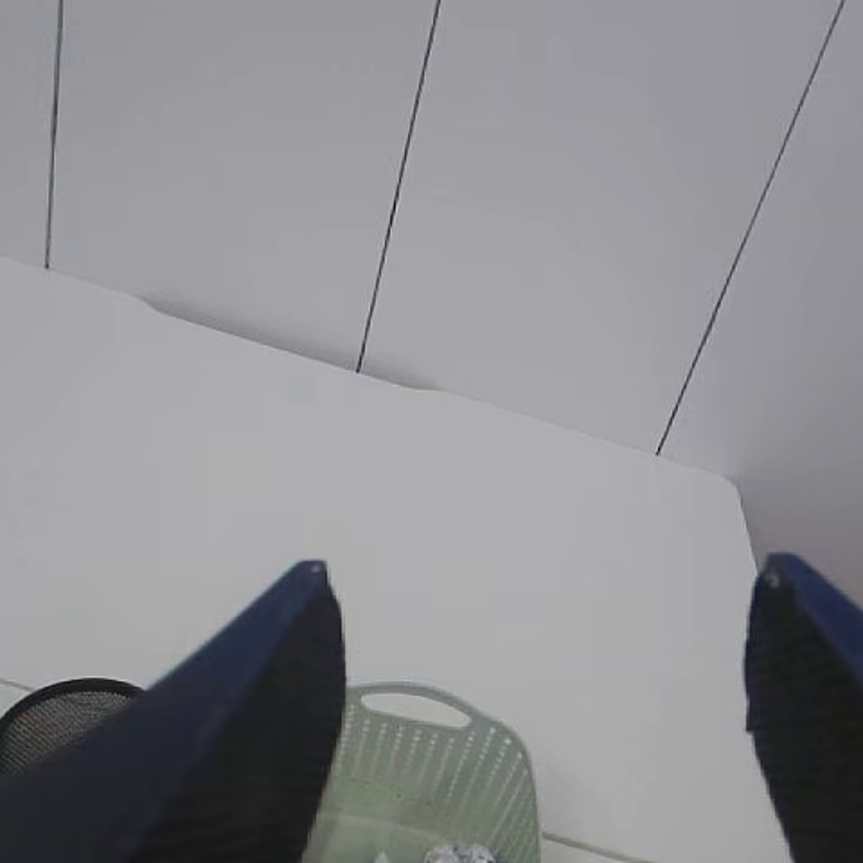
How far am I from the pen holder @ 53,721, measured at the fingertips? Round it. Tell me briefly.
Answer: 45 centimeters, roughly.
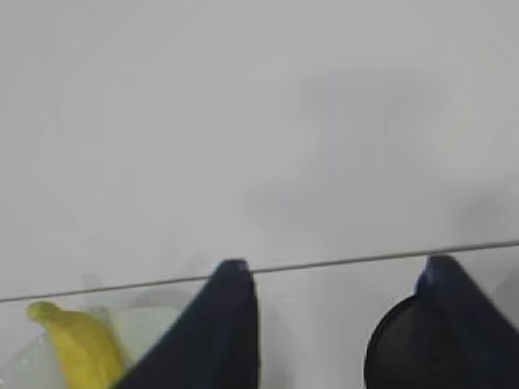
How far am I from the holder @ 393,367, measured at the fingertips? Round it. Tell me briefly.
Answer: 35 centimeters, roughly.
